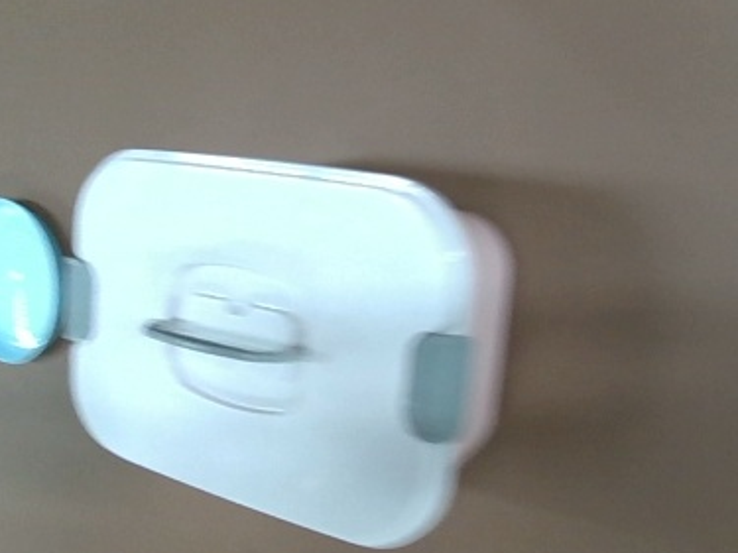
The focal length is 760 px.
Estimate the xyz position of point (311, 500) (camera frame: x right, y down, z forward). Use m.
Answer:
(-0.037, 0.148, 0.502)

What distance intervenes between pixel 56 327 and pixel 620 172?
596mm

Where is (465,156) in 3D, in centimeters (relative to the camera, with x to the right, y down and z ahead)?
(7.5, -9.3, 58.9)

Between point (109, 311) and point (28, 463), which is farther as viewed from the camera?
point (28, 463)

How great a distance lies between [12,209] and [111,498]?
324 mm

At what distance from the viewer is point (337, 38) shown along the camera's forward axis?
63.9cm

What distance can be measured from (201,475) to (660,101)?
16.41 inches

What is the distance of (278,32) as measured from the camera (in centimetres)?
66.9

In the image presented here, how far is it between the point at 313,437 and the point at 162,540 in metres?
0.382

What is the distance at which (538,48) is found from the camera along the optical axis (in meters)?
0.553

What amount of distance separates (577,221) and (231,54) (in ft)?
1.148

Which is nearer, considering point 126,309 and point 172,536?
point 126,309

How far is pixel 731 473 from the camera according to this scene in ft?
1.651

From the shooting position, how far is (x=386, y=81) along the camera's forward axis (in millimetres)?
620

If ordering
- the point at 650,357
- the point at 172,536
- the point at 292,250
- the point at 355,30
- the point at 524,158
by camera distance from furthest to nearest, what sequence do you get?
the point at 172,536 > the point at 355,30 > the point at 524,158 > the point at 650,357 > the point at 292,250

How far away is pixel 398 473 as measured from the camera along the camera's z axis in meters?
0.457

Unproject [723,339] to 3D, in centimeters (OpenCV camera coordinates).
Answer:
(24.2, 4.3, 50.1)

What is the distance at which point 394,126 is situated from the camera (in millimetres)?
620

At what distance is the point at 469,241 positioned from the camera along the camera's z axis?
0.521 meters

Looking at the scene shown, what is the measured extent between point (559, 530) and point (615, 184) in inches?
10.48

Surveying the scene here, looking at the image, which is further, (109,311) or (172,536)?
(172,536)

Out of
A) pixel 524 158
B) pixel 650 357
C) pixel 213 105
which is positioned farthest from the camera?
pixel 213 105

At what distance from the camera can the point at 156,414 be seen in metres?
0.572
